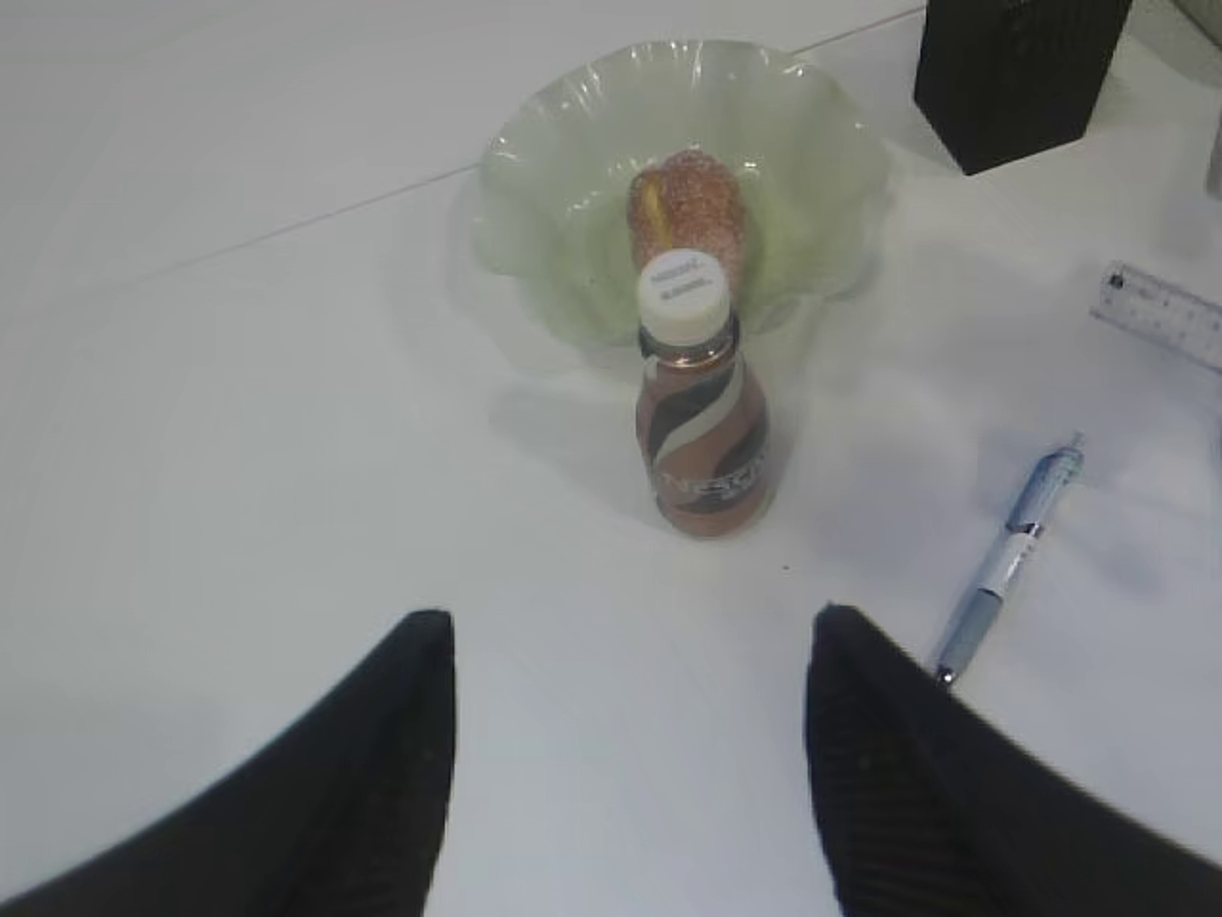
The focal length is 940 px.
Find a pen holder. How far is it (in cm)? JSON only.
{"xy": [1011, 67], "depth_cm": 46.9}
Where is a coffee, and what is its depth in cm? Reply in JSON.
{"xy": [703, 411], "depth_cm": 35.7}
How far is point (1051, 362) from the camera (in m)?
0.465
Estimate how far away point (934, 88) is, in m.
0.536
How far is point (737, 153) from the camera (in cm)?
55.2
